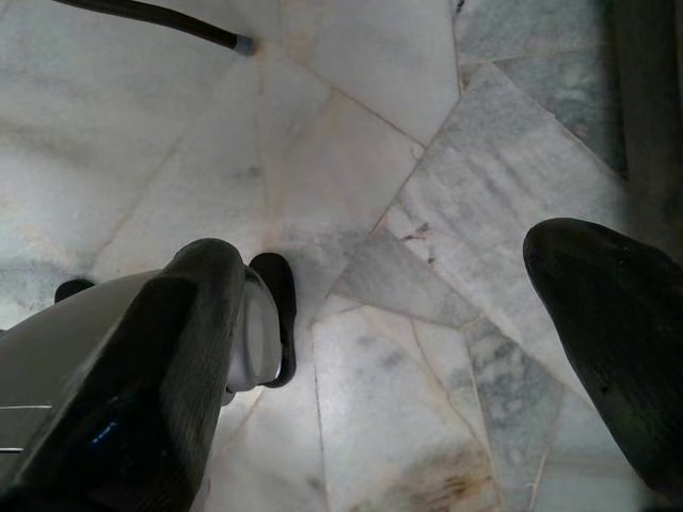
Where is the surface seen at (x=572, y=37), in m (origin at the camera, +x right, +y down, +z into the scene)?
(0.337, -0.313, 0.622)

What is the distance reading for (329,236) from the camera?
0.623 metres

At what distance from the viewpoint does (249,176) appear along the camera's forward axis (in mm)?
618

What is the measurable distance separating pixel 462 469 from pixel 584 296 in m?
0.650

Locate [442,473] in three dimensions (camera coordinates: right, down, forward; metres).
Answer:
(0.149, 0.328, 0.632)

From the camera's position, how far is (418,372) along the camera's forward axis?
629 millimetres

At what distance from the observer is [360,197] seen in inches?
24.50

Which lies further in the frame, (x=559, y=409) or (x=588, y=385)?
(x=559, y=409)

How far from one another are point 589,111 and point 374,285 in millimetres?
405

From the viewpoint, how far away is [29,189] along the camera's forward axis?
24.42 inches

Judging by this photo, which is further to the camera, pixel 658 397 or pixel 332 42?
pixel 332 42

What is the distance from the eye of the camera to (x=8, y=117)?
61.9 cm

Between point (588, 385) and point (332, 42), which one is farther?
point (332, 42)

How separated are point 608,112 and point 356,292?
1.484 ft

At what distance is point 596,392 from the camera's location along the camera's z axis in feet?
0.262

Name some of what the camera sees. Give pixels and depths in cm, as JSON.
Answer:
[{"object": "pale marble floor", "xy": [352, 127], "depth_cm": 61.9}]

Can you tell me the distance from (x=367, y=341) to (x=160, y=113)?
1.465 ft

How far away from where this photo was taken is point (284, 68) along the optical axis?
2.020 ft
